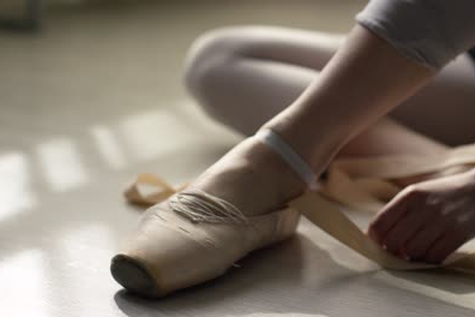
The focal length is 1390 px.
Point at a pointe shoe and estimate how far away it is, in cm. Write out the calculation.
Pixel: (202, 235)
Opposite edges: (118, 281), (314, 175)
Size in the image = √((314 − 118)² + (281 − 175)²) = 223 px
True size ≈ 18.6 cm
Depth = focal length × true size ÷ size in the image = 1390 × 18.6 ÷ 223 = 115.9 cm
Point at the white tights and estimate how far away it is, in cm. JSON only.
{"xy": [298, 58], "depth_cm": 154.0}
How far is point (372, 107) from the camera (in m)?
1.22
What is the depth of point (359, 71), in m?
1.20
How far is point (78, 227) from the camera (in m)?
1.29
